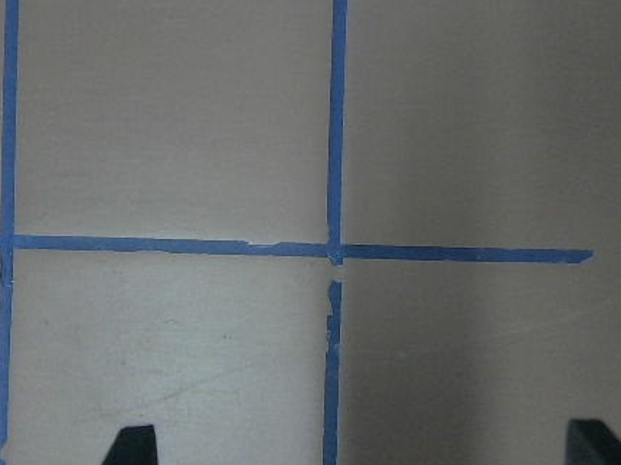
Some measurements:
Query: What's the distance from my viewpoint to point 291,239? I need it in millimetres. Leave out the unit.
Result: 486
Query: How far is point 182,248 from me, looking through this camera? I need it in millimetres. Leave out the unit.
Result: 486
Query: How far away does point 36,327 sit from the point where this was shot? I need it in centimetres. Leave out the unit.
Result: 49.1
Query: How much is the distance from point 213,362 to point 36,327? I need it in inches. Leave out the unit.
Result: 5.2
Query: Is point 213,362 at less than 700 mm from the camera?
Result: Yes.
